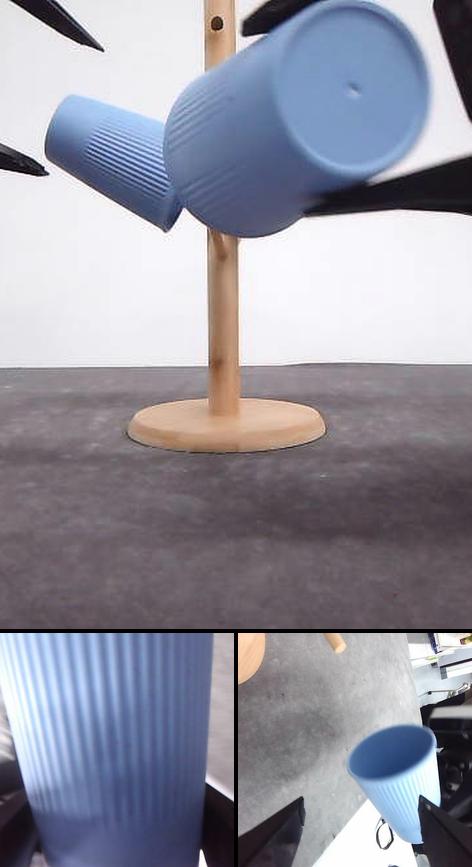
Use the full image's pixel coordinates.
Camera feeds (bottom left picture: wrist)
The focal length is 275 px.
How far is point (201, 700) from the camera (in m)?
0.08
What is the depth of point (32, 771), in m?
0.08
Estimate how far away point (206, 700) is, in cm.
7.9
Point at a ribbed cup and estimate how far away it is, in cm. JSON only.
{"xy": [106, 721], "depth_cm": 6.8}
